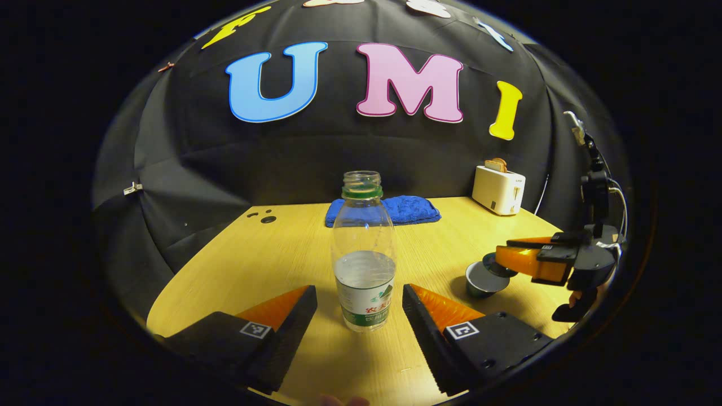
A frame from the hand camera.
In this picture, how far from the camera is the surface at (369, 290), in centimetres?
14.2
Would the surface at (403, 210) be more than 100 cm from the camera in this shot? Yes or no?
no
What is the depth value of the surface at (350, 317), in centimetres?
16.7
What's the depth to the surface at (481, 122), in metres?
0.513
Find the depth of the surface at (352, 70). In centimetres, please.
38.0
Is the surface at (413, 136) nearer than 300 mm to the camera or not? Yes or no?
no
